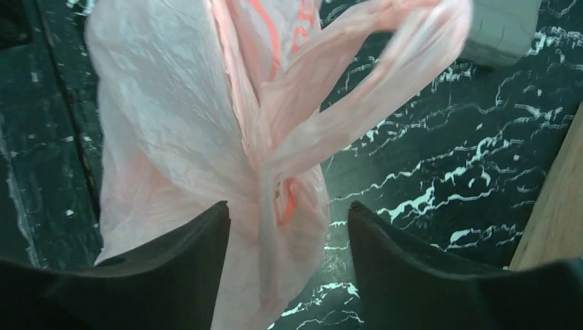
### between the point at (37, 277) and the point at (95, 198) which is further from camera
The point at (95, 198).

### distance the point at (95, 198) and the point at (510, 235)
18.6 inches.

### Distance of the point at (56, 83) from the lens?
12.5 inches.

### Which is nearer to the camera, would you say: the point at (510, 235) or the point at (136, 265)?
The point at (136, 265).

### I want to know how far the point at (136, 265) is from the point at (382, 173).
12.0 inches.

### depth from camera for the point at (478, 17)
12.5 inches.

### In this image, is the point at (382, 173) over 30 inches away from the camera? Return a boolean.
False

